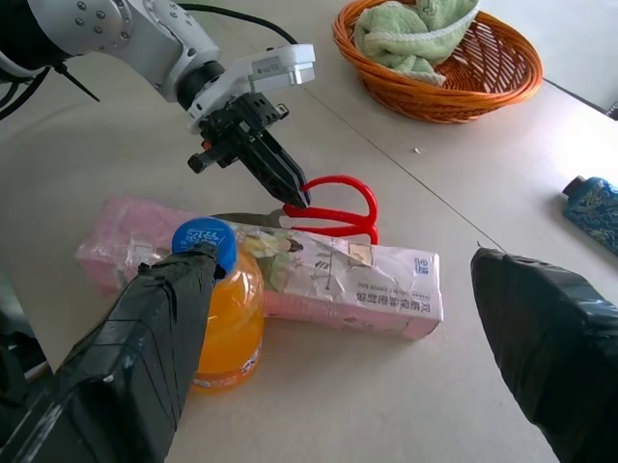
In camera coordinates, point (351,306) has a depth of 29 centimeters.
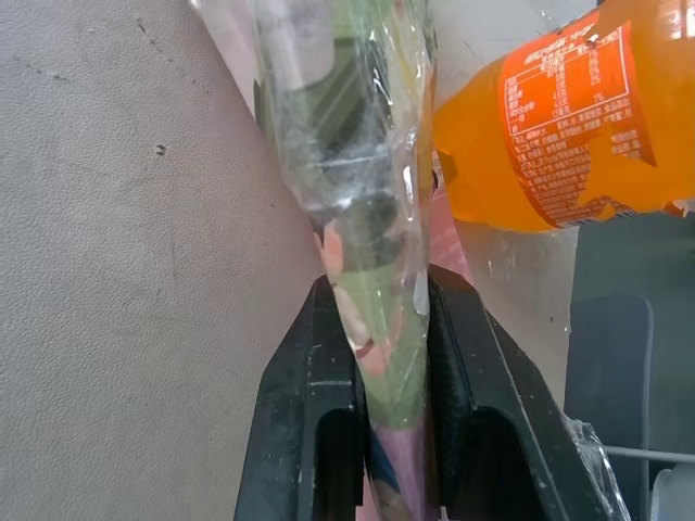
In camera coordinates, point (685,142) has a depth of 9 centimeters.
